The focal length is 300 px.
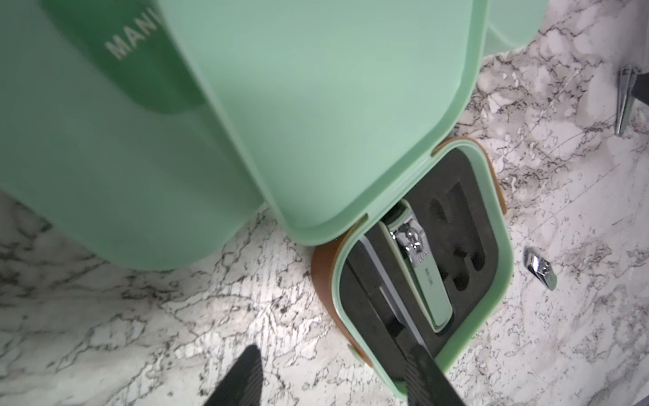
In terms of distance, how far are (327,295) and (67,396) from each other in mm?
93

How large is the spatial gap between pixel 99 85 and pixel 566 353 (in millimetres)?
393

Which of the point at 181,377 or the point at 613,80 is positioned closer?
the point at 181,377

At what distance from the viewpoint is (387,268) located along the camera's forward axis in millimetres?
140

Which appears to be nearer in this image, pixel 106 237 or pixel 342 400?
pixel 106 237

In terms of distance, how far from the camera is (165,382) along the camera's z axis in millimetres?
115

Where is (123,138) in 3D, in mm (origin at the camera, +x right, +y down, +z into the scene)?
(-49, -15, 73)

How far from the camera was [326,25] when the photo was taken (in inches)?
2.67

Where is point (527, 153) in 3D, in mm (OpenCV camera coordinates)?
(137, -32, 198)

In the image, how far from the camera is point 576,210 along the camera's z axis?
0.246 m

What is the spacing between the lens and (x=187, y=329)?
11.5cm

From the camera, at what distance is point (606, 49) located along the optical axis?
0.224m

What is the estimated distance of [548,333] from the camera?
0.262 meters

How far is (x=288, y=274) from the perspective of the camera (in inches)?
5.16

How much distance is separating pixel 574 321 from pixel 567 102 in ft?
0.650

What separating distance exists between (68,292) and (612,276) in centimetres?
43.8

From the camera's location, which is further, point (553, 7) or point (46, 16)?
point (553, 7)
